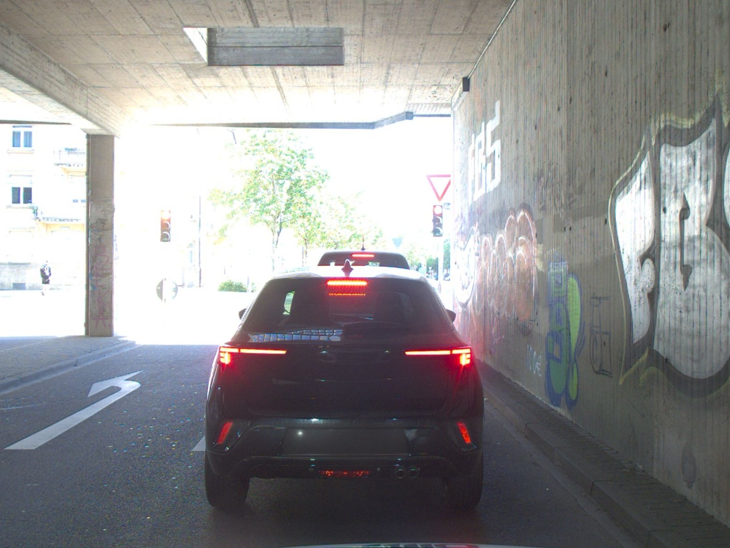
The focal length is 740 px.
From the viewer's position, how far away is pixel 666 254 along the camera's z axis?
514cm

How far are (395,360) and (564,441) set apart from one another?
9.09 feet

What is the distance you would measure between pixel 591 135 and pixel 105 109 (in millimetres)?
11044

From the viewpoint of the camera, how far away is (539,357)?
862cm

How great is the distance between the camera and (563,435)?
6.66 m

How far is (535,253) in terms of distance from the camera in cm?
876

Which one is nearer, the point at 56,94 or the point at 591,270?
the point at 591,270

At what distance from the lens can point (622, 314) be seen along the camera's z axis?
19.7ft

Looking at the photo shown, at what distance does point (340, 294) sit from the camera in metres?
4.84

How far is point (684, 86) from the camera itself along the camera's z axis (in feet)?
16.0

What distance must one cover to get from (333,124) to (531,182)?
930 centimetres

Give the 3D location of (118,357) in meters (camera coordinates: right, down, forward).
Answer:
(-4.26, 1.37, 12.84)

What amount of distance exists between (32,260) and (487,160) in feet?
140

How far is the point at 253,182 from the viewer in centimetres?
5450

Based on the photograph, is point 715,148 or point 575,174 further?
point 575,174

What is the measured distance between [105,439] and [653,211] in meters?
5.01

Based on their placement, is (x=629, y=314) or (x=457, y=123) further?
(x=457, y=123)

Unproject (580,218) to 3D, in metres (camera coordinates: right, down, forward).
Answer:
(2.08, -0.51, 7.07)

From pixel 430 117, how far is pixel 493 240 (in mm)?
6144

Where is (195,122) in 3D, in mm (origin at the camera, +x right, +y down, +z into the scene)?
(-3960, -3358, 17247)

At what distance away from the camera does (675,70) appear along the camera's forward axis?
5.02 metres

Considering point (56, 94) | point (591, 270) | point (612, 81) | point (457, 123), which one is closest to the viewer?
point (612, 81)

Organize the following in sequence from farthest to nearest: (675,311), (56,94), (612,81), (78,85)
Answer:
(78,85)
(56,94)
(612,81)
(675,311)
